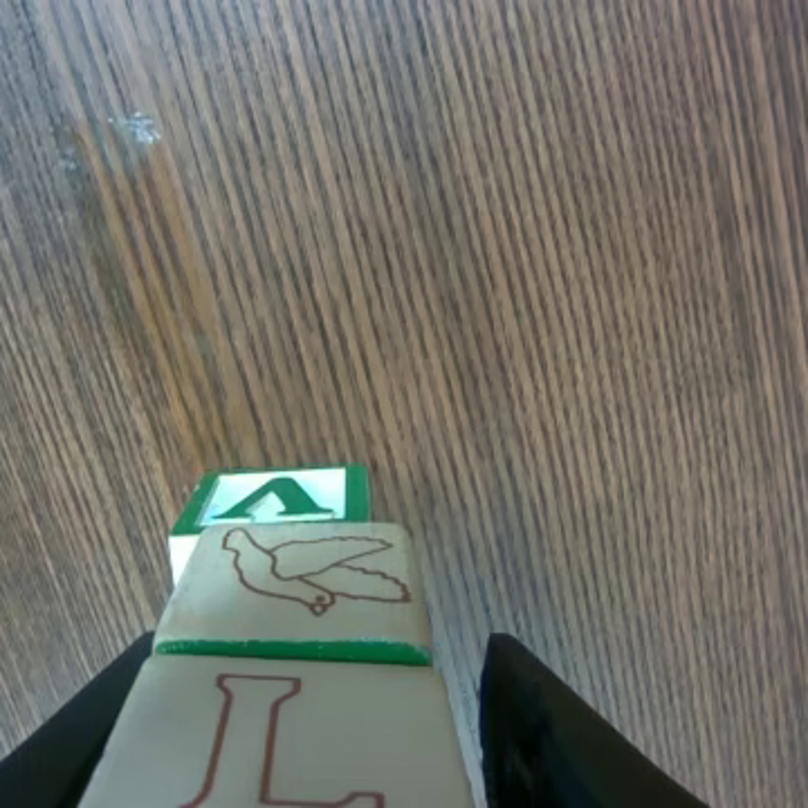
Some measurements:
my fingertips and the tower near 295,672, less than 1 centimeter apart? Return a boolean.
false

